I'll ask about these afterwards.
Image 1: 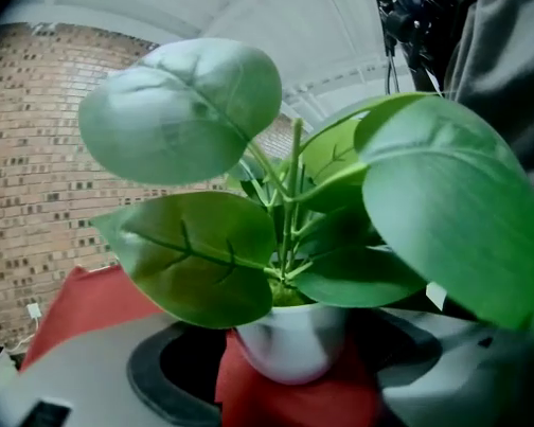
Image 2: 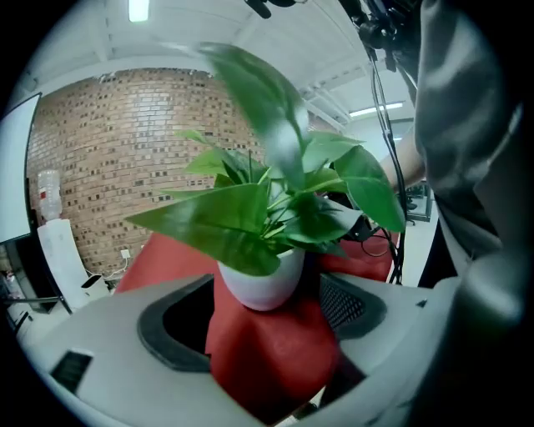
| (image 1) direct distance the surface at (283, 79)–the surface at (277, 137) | 1.40 metres. |
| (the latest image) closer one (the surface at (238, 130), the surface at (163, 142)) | The surface at (163, 142). |
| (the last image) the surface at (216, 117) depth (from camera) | 1.72 metres. |
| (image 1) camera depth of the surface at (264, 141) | 3.06 metres. |
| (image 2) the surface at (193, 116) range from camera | 1.51 metres. |
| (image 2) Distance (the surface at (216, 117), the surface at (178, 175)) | 1.15 metres. |
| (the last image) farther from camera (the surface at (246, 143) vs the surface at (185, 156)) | The surface at (246, 143). |
